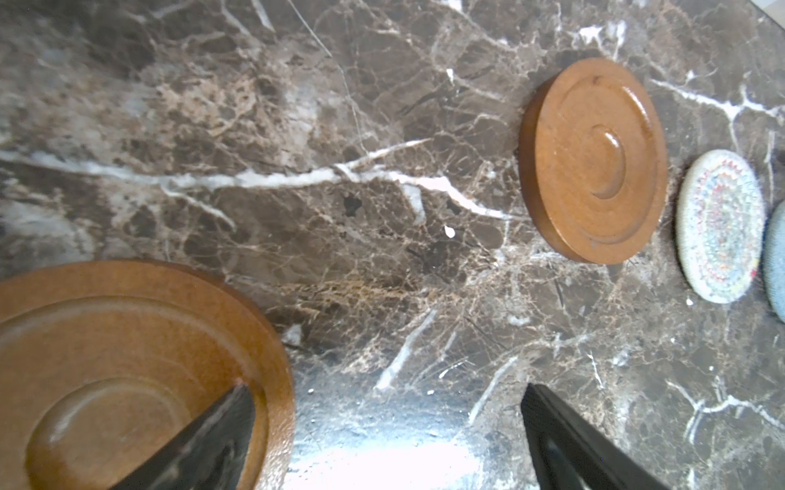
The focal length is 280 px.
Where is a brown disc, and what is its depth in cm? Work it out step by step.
Position in the image: (593, 152)
Edge pixels: (593, 59), (593, 262)
Size in pixels = 262 - 59 = 203 px
True size ≈ 10.6 cm
Distance = focal length * true size / size in pixels = 280 * 10.6 / 203 = 14.6 cm
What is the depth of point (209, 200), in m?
0.10
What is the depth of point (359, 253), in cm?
12.1
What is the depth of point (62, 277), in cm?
8.0
